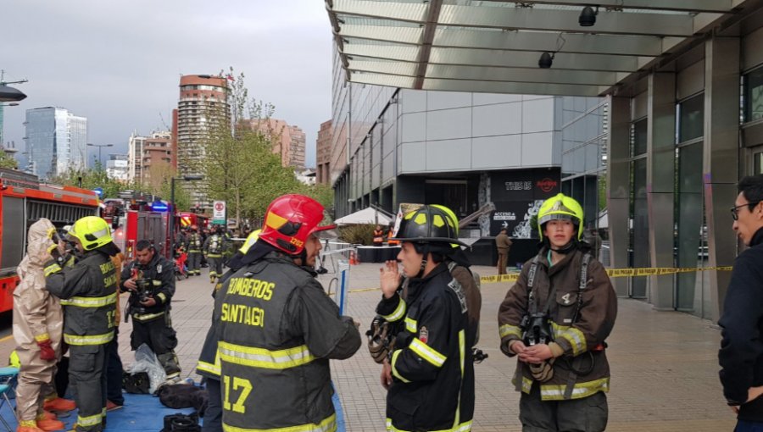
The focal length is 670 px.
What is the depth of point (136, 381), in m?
7.547
